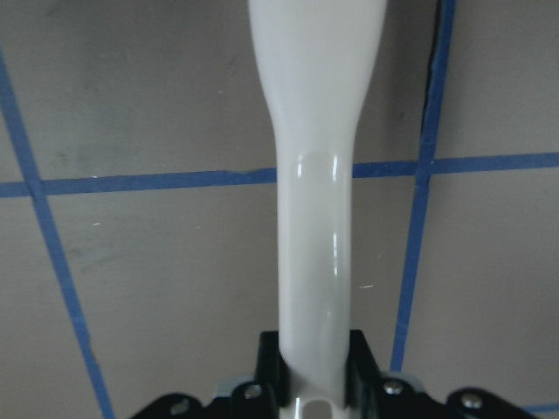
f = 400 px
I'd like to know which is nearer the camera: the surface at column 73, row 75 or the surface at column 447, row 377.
surface at column 73, row 75
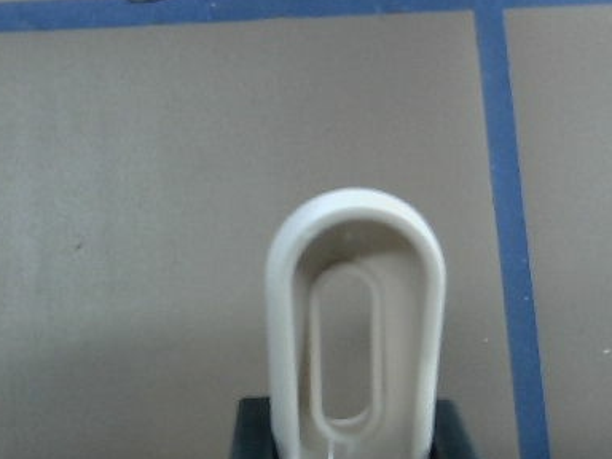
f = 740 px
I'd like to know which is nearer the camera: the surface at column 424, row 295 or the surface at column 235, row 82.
surface at column 424, row 295
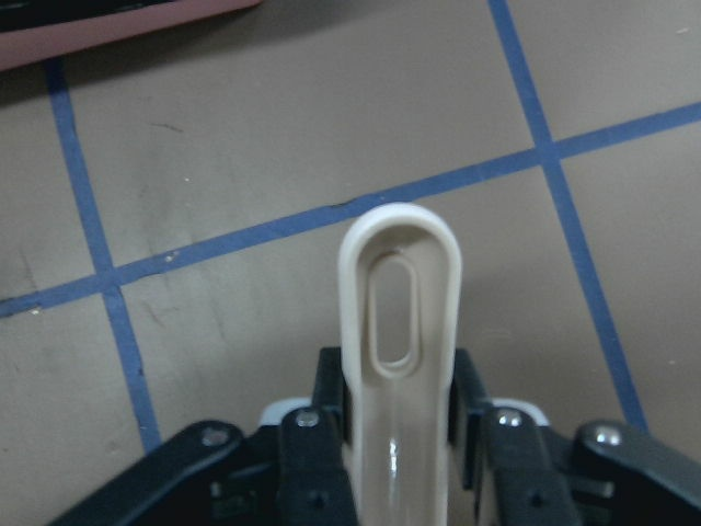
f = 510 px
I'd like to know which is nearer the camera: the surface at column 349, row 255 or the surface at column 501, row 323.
surface at column 349, row 255
